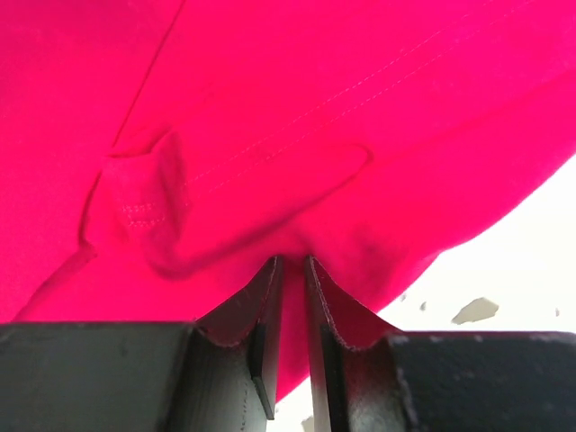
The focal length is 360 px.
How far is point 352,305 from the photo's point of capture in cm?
9.1

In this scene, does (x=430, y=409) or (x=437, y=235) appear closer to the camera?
(x=430, y=409)

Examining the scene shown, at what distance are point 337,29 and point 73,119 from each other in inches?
3.84

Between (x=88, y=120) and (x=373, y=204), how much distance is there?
0.358 ft

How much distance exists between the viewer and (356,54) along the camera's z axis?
12.5 cm

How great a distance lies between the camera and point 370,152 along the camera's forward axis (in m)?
0.136

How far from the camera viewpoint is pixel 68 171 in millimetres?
126

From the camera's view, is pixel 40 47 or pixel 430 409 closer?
pixel 430 409

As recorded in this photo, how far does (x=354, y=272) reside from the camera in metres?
0.149

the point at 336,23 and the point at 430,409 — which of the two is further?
the point at 336,23

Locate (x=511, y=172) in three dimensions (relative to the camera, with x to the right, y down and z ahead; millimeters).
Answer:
(86, -20, 140)

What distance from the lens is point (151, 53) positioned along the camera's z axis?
0.394 feet

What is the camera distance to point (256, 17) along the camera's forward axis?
120mm

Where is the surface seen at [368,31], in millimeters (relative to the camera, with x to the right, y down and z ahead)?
(26, -67, 124)

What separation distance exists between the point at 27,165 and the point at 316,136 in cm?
10.4

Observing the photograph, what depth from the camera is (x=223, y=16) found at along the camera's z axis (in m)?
0.119

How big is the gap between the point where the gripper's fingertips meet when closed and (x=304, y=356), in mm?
46

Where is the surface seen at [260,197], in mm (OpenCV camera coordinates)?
(-13, -9, 133)

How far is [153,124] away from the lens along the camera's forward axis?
0.410 feet

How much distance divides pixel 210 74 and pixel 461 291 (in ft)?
0.467

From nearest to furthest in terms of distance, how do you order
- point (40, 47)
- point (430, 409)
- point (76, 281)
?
1. point (430, 409)
2. point (40, 47)
3. point (76, 281)

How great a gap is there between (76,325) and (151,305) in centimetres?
11.8

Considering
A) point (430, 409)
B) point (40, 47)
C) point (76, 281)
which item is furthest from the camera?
point (76, 281)

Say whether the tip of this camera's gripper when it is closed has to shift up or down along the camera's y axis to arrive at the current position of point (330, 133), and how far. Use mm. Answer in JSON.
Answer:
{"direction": "up", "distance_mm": 51}

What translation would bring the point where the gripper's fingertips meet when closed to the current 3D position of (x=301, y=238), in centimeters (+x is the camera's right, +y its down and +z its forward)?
(0.4, -1.1, -0.6)

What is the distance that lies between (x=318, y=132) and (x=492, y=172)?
7.1 cm

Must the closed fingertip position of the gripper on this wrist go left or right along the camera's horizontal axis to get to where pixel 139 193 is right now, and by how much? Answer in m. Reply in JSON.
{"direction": "left", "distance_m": 0.054}
